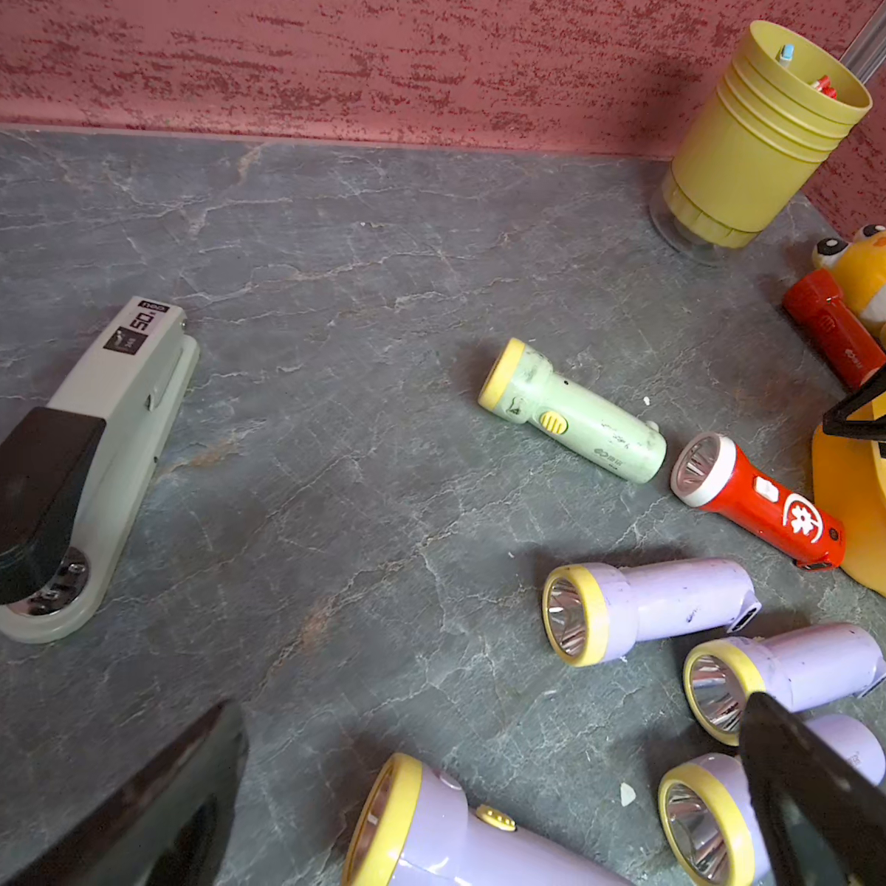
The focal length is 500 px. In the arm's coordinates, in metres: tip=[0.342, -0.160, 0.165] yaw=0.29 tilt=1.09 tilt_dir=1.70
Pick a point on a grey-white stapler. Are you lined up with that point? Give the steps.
Grey-white stapler: at (72, 475)
Where the gripper would land if lowered straight down: (399, 761)
Offset right in the image ≈ -0.132 m
Offset up in the image ≈ 0.081 m
Image right, in the arm's axes = (cos(yaw), sin(yaw)) = (cos(0.29), sin(0.29)) = (0.958, 0.286)
Image up, in the arm's axes = (-sin(yaw), cos(yaw)) = (-0.286, 0.958)
Move = offset right × image right + offset up × image up = -0.132 × (0.958, 0.286) + 0.081 × (-0.286, 0.958) = (-0.150, 0.040) m
New position = tip + move = (0.342, -0.160) + (-0.150, 0.040) = (0.192, -0.120) m
Length of the move = √((-0.150)² + 0.040²) = 0.155 m
Lined up (within 0.02 m)? 0.155 ≥ 0.02, so no
